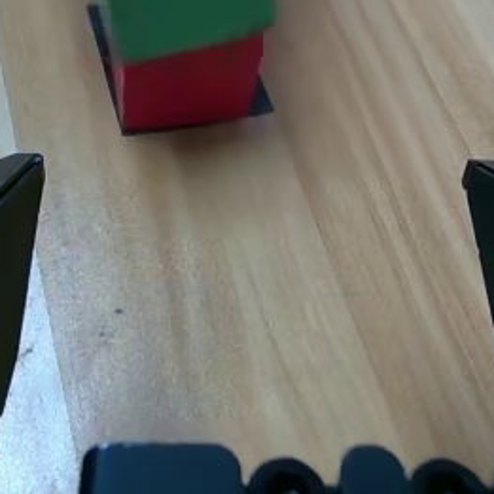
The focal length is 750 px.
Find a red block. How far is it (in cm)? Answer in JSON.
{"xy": [205, 86], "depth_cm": 21.6}
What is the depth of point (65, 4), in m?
0.253
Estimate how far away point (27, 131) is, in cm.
22.7
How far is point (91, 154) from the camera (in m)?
0.225
